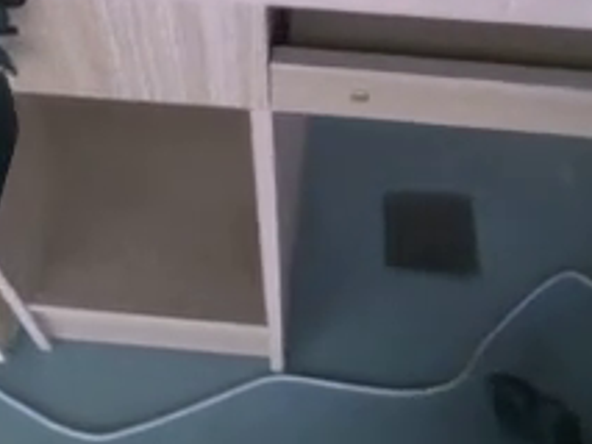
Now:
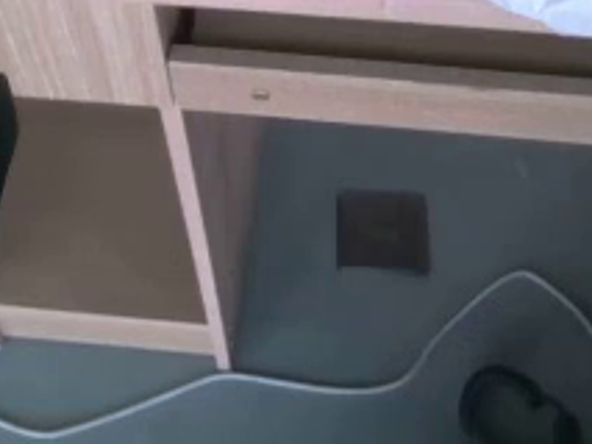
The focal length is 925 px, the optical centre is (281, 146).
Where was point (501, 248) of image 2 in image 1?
[550, 249]
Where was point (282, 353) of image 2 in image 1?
[332, 355]
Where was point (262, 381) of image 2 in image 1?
[313, 382]
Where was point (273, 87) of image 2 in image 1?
[373, 88]
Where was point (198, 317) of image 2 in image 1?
[259, 319]
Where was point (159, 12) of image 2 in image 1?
[268, 14]
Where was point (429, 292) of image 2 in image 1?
[478, 294]
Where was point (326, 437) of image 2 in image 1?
[381, 439]
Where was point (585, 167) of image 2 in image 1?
out of view
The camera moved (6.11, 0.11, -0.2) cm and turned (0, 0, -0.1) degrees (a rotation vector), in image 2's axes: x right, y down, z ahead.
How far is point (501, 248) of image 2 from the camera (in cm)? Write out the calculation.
Match in image 1: (550, 249)
Lens distortion: small
Corrected for the turn = (550, 249) rotated by (0, 0, 0.1) degrees = (550, 249)
Parallax in x = 550 - 501 = 49 px
Pixels from centre = 550 - 281 = 269 px
Depth = (focal length * move right - pixels from centre * move ahead) / parallax = (925 * 6.11 - 269 * (-0.2)) / 49 = (5651.75 - (-53.8)) / 49 = 5705.55 / 49 = 116.4 cm
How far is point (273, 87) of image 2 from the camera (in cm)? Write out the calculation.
Match in image 1: (373, 88)
Lens distortion: small
Corrected for the turn = (373, 88) rotated by (0, 0, 0.1) degrees = (373, 88)
Parallax in x = 373 - 273 = 100 px
Pixels from centre = 373 - 281 = 92 px
Depth = (focal length * move right - pixels from centre * move ahead) / parallax = (925 * 6.11 - 92 * (-0.2)) / 100 = (5651.75 - (-18.4)) / 100 = 5670.15 / 100 = 56.7 cm
